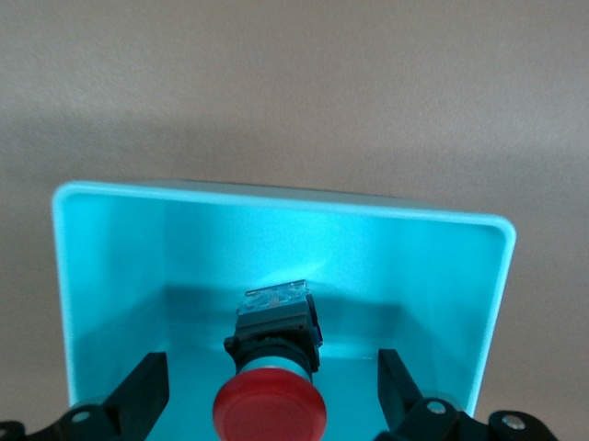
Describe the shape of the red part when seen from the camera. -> Round, like a mushroom cap
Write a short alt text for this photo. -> A push button switch with a red cap sits in a bright blue bin between two black gripper fingers.
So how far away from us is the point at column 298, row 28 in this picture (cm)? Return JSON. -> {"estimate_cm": 16.4}
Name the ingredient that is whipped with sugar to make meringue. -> Egg whites
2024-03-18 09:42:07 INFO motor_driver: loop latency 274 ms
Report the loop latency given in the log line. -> The loop latency is 274 ms.
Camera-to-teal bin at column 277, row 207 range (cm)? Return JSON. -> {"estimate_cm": 12.6}
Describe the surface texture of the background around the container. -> Plain and smooth, with a faint grain
